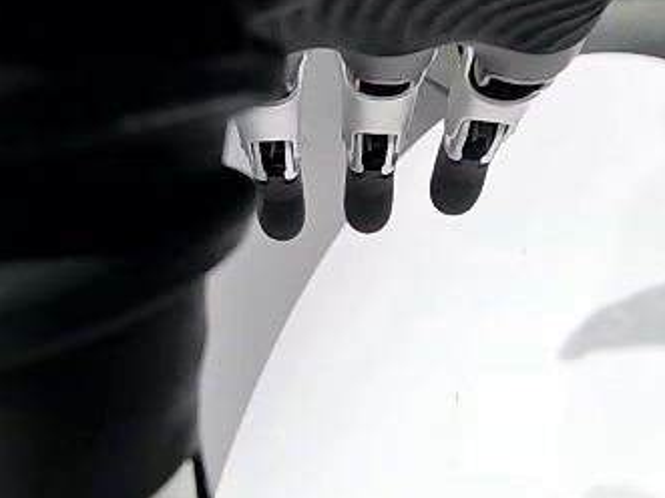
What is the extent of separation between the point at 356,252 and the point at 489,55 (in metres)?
0.41

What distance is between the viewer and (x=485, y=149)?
0.14 metres

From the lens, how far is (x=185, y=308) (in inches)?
2.40

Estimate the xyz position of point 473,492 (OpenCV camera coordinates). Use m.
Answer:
(0.064, 0.112, 0.275)

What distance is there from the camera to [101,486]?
6.3 cm

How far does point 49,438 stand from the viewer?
57 millimetres

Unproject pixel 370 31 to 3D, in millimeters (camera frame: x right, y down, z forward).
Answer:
(5, -28, 78)

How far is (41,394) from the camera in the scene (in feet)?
0.18

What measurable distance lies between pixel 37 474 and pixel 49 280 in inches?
0.86

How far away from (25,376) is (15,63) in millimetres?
27

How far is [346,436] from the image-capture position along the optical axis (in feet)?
1.34

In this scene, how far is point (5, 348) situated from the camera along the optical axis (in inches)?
1.96

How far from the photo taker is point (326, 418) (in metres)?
0.45

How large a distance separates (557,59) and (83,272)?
80mm

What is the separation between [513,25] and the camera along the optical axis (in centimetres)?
8.0

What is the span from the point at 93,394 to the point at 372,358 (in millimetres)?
373

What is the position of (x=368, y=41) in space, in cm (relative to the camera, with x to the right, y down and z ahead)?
(0.5, -2.8, 8.1)
